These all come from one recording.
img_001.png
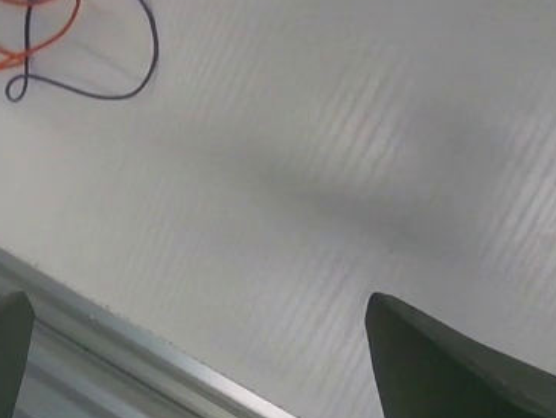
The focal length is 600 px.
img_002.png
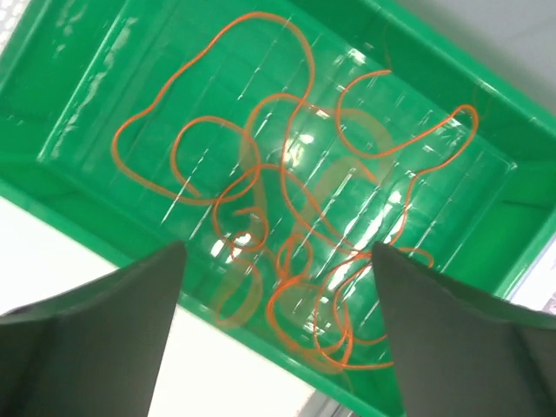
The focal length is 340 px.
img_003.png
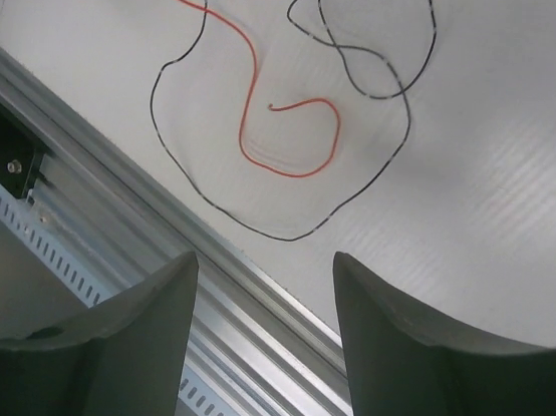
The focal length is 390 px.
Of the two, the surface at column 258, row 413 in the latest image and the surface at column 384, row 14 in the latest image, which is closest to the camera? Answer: The surface at column 384, row 14 in the latest image
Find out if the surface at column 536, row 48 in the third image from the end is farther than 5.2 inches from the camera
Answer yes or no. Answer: Yes
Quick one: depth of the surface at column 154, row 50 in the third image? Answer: 11.9 inches
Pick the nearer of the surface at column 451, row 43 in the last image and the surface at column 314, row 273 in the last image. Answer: The surface at column 451, row 43 in the last image
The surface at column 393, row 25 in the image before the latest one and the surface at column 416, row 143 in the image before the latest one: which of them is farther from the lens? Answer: The surface at column 416, row 143 in the image before the latest one
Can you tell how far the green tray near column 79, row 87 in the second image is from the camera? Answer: 11.0 inches
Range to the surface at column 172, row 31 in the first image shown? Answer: 10.4 inches
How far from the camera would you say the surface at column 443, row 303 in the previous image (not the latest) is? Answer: 3.3 inches
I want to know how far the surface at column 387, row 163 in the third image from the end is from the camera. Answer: 9.8 inches
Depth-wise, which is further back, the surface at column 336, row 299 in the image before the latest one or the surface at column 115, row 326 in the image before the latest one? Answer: The surface at column 336, row 299 in the image before the latest one
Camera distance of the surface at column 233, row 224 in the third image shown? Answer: 12.1 inches
